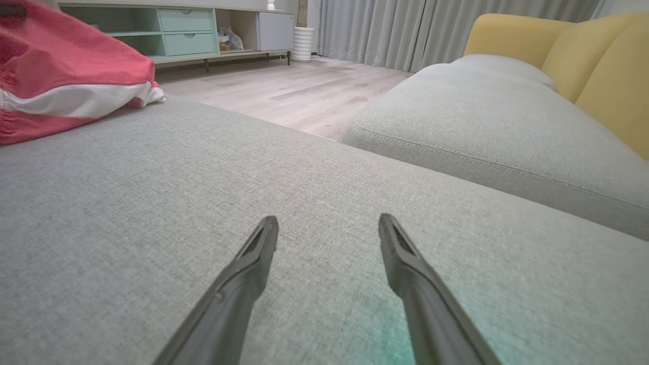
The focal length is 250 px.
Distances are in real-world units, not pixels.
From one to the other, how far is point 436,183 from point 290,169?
0.126 metres

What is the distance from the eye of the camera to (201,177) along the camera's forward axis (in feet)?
0.587

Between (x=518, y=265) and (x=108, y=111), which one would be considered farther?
(x=108, y=111)

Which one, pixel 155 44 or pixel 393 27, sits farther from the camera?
pixel 393 27

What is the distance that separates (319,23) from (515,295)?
4190 millimetres

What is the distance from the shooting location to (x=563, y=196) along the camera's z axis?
13.75 inches

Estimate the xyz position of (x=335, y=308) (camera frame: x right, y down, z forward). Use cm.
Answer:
(0.5, 4.5, 10.6)

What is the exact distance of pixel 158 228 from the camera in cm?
13.4

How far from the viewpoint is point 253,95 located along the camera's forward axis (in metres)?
1.749

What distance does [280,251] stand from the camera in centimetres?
12.8

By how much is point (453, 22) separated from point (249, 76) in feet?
7.707

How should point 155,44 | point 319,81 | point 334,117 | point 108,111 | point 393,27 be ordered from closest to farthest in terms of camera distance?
point 108,111, point 334,117, point 155,44, point 319,81, point 393,27

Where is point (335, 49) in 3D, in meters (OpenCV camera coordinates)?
(0.149, -2.164, 3.506)

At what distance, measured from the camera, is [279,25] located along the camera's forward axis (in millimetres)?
2448

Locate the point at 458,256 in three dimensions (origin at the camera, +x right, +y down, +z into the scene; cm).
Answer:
(7.4, 3.0, 13.7)

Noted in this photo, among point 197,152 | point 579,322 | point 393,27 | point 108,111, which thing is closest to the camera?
point 579,322

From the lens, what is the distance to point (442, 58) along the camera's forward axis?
2.934 meters

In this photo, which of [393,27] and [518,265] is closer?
[518,265]

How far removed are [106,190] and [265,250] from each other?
142 millimetres

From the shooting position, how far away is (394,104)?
499 mm

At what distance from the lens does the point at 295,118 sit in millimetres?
1440

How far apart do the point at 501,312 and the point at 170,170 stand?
0.723ft

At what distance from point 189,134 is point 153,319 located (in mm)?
203
